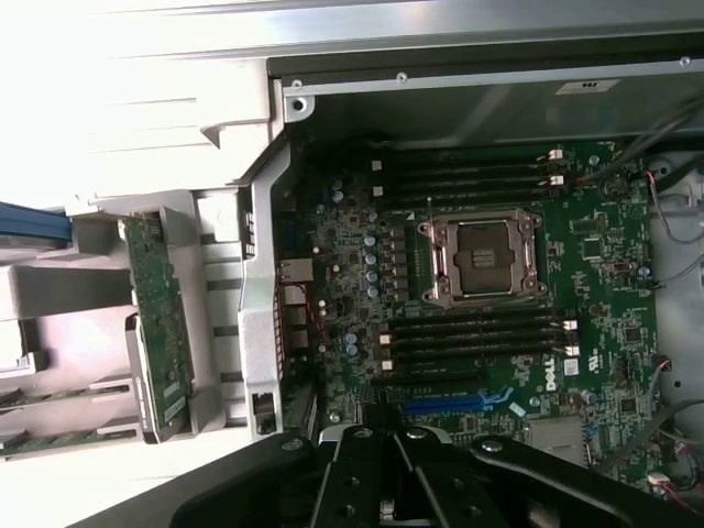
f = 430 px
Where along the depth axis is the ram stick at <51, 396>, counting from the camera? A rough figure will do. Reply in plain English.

The ram stick at <51, 396> lies at roughly 355 millimeters from the camera.

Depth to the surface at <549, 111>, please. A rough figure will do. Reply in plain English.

The depth of the surface at <549, 111> is 287 millimeters.

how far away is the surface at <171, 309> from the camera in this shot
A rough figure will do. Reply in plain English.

Along the camera's viewing axis, the surface at <171, 309> is 329 millimeters out.

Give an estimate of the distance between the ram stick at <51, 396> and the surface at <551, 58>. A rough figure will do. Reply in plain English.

distance from the ram stick at <51, 396> to the surface at <551, 58> is roughly 433 millimeters

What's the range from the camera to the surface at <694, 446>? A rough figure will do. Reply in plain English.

From the lens, the surface at <694, 446> is about 350 millimeters away.

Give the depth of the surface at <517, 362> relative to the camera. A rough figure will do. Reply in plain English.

The camera depth at the surface at <517, 362> is 355 millimeters.

